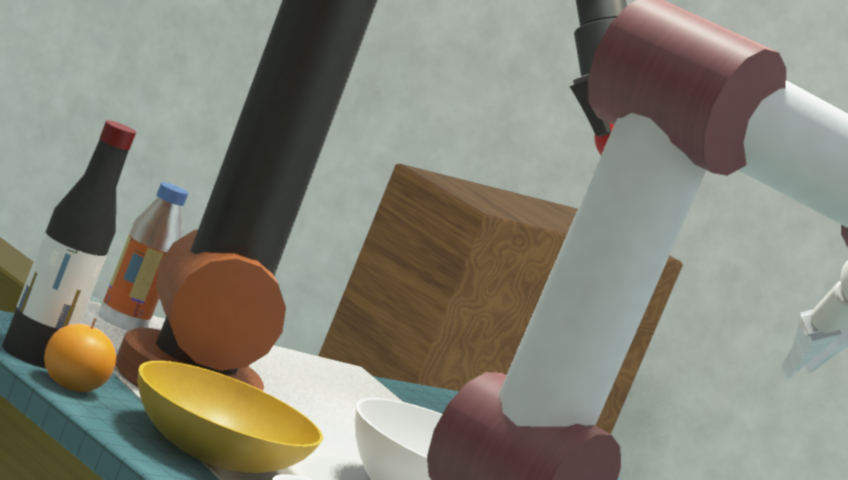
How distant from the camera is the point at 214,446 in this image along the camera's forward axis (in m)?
2.426

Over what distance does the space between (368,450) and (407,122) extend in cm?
329.9

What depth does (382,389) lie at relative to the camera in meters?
3.001

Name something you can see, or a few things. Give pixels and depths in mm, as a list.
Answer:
- bottle [143, 261]: 2799 mm

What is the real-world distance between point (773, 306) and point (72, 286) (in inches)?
126.79

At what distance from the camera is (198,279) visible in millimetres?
2590

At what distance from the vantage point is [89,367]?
250.3 cm

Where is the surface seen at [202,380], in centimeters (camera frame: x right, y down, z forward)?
(-20.4, 12.9, 257.5)

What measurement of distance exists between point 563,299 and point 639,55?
0.194 metres

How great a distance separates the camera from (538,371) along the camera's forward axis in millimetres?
2132

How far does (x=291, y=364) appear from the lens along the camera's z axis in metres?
2.948

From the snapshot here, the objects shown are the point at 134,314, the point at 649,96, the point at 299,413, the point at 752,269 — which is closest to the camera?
the point at 649,96

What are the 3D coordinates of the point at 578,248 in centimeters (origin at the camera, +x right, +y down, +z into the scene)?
(11.7, 0.6, 212.5)

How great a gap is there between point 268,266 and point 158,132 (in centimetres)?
340.0

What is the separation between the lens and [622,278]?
2.115m

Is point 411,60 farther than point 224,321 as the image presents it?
Yes

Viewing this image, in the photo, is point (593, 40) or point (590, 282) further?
point (593, 40)

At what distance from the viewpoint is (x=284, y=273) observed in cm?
592.0
